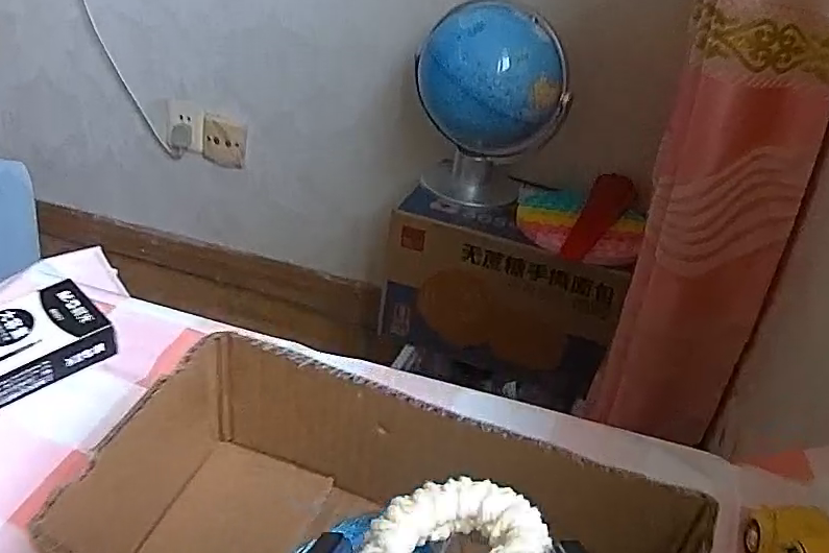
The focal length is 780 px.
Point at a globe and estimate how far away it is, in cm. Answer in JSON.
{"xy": [493, 67], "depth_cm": 92.0}
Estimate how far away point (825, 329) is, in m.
0.579
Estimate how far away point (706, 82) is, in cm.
66.2
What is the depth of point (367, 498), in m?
0.356
